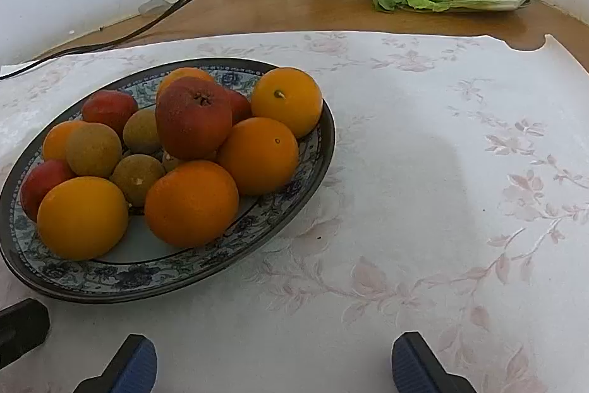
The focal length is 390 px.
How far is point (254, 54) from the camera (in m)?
0.280
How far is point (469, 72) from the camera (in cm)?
23.0
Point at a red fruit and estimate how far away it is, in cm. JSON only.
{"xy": [192, 109], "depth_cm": 13.5}
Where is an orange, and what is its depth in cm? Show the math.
Pixel: (192, 204)
Opposite edges: (153, 232), (232, 178)
Span in pixels = sqrt((232 - 153)**2 + (232 - 178)**2) = 96 px
Real span ~ 3.5 cm
Depth = focal length * real span / span in pixels = 390 * 3.5 / 96 = 14.2 cm
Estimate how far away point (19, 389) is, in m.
0.123
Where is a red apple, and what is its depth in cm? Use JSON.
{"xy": [111, 109], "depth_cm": 18.9}
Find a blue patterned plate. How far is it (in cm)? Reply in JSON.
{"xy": [143, 266], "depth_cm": 14.7}
